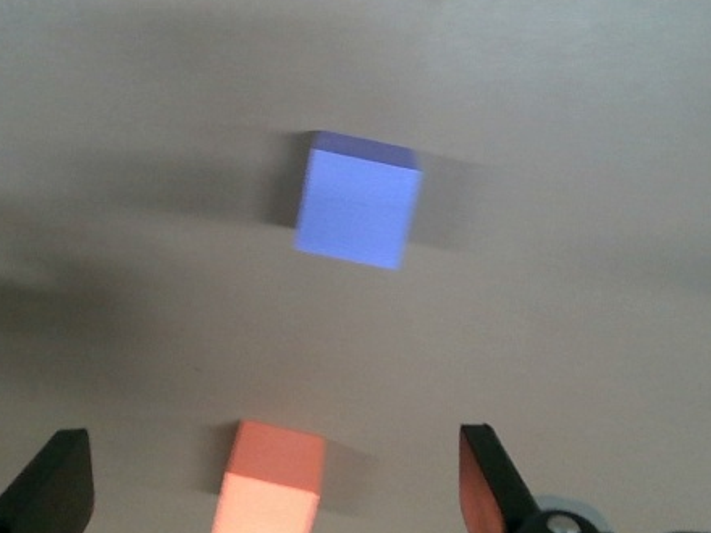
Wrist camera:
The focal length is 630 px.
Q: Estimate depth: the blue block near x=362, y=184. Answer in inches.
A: That's 13.3 inches.
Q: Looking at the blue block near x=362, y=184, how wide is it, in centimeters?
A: I'd say 6.0 centimeters.
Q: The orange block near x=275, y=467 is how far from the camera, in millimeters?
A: Roughly 435 millimeters.
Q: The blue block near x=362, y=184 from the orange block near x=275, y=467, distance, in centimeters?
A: That's roughly 22.3 centimeters.
